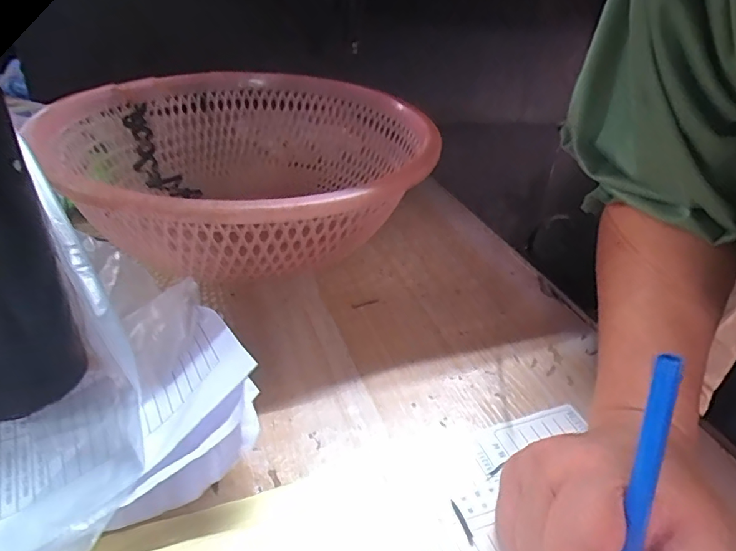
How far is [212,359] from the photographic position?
0.277 m

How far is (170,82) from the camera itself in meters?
0.520

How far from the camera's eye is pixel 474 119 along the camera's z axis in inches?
39.39

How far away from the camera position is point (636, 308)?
0.291 metres

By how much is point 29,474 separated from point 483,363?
0.895ft

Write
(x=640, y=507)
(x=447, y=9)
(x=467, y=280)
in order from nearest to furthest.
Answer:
1. (x=640, y=507)
2. (x=467, y=280)
3. (x=447, y=9)

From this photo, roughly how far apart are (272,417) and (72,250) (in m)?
0.146

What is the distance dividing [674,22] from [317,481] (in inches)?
10.92

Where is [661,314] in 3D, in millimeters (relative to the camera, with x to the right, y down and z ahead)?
(164, 22, 279)

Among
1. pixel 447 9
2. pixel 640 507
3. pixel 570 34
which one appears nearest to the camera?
pixel 640 507

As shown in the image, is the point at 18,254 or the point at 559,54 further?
the point at 559,54

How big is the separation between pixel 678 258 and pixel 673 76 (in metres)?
0.108

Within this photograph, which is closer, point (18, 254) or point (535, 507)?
point (535, 507)

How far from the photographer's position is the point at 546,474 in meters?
0.210

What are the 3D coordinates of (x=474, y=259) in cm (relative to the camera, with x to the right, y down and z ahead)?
(10.0, -1.5, 47.2)

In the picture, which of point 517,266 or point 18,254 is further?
point 517,266

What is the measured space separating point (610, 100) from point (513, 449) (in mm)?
224

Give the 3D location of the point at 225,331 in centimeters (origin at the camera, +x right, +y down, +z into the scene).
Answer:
(-8.1, 3.2, 28.5)

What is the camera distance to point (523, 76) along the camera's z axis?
98.9 centimetres

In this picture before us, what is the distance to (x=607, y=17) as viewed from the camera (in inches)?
11.72

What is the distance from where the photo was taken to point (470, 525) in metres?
0.251

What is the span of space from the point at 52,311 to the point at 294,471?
17.2 cm

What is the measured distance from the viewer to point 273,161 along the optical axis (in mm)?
577
